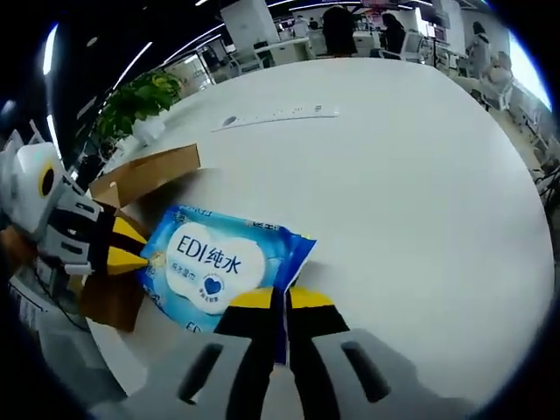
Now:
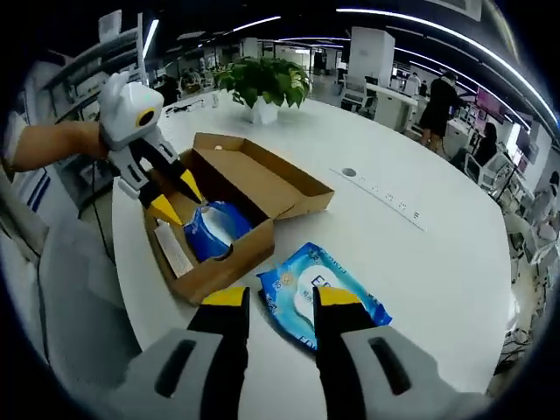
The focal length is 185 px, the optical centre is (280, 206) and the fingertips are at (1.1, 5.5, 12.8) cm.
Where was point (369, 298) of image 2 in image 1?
[259, 229]
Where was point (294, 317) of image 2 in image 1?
[177, 300]
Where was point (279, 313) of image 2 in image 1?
[164, 303]
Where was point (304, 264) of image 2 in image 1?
[171, 233]
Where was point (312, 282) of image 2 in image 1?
[178, 248]
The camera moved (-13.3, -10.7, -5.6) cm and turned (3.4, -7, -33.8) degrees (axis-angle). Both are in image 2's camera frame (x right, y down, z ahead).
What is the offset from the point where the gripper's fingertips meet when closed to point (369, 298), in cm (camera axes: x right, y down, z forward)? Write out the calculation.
In image 1: (259, 229)
Lens distortion: too large to triangulate
Depth ≈ 20.9 cm
Right of the camera ≈ 12.2 cm
Down from the camera ≈ 12.7 cm
From the fingertips = (right, down, depth) - fingertips = (12.2, 12.7, 20.9) - (1.1, 5.5, 12.8) = (11.1, 7.2, 8.1) cm
Between the fingers? no
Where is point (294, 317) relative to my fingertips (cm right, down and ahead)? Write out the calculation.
In image 1: (177, 300)
Lens distortion: too large to triangulate
Depth ≈ 20.0 cm
Right of the camera ≈ 1.7 cm
Down from the camera ≈ 13.8 cm
From the fingertips = (right, down, depth) - fingertips = (1.7, 13.8, 20.0) - (1.1, 5.5, 12.8) = (0.6, 8.3, 7.2) cm
Between the fingers? no
